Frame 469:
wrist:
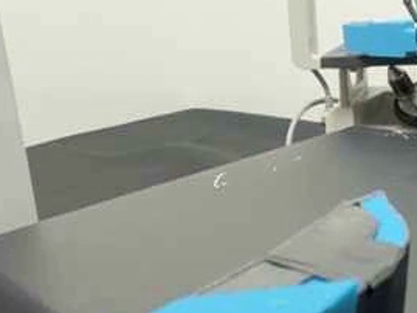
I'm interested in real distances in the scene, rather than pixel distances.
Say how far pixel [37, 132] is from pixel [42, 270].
90.0 centimetres.
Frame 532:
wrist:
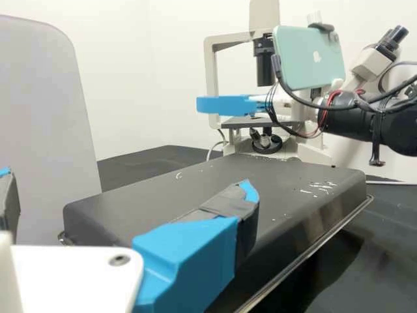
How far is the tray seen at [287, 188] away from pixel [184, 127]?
97.2 centimetres.
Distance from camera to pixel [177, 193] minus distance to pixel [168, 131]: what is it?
-98.9 centimetres.
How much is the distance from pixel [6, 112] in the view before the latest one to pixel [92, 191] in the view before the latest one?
45.8 centimetres.
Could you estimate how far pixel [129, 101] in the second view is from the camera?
126.8 centimetres.
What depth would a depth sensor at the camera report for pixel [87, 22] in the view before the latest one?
127.6 centimetres.
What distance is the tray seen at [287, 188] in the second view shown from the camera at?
38.5 centimetres.
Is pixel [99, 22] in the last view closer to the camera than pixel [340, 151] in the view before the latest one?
No.
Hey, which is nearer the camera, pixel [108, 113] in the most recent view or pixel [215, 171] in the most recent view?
Pixel [215, 171] in the most recent view.
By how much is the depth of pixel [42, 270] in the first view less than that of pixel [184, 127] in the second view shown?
95.2 centimetres.
